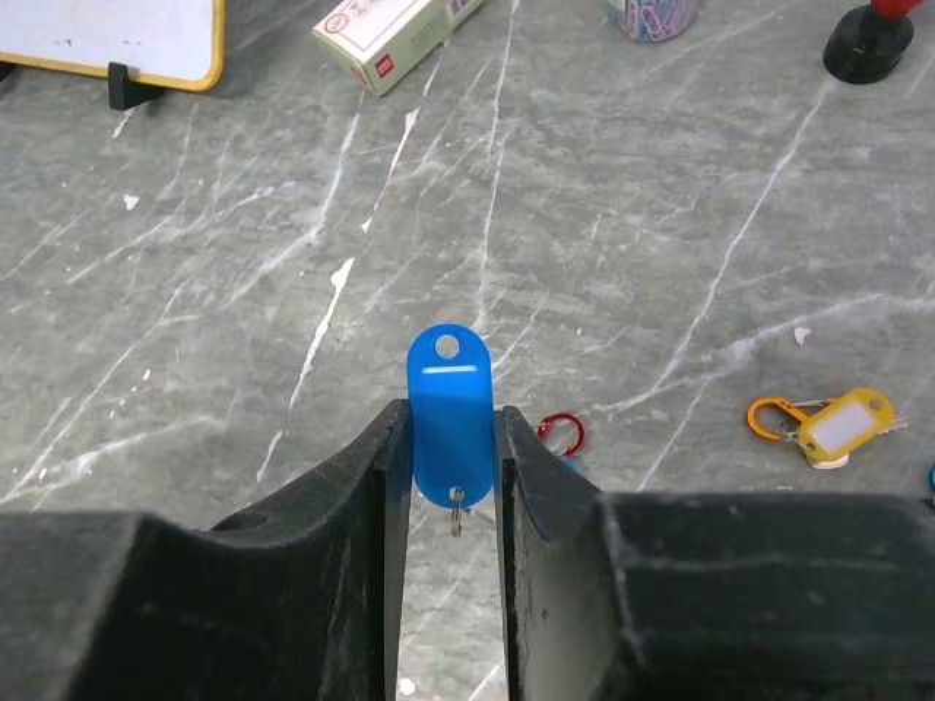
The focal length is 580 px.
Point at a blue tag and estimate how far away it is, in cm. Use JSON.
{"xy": [450, 384], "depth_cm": 14.8}
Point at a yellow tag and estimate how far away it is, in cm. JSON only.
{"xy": [848, 427], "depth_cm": 27.0}
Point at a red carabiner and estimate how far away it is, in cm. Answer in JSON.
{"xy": [561, 433], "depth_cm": 30.2}
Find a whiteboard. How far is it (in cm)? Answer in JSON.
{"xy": [104, 29], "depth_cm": 40.3}
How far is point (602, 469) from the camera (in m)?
0.29
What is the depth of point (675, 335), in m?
0.31
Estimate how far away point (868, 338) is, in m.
0.29
